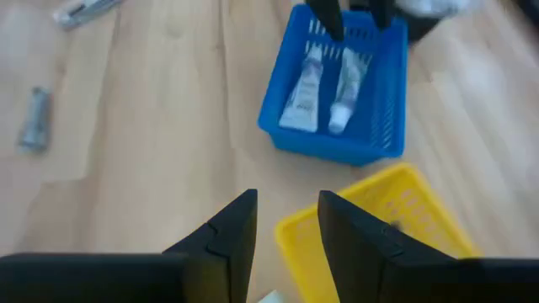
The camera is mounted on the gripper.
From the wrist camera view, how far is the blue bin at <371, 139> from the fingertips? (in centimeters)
18.1
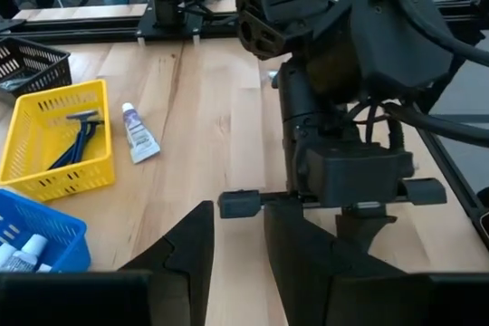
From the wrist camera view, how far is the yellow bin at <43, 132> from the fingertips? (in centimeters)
38.1
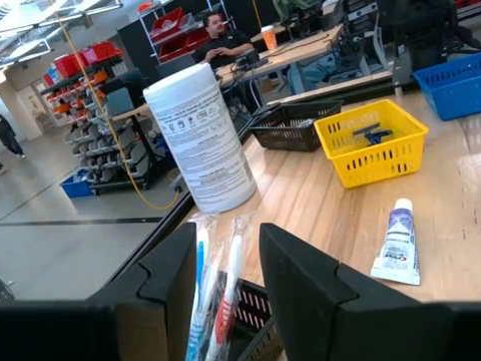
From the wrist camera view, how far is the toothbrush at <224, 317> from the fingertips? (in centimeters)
17.3
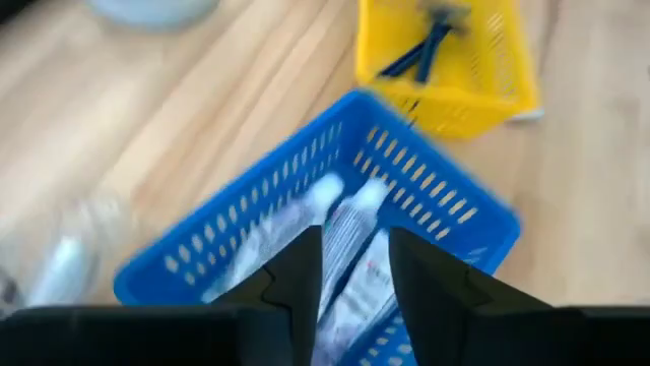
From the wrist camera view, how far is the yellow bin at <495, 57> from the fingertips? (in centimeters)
20.7
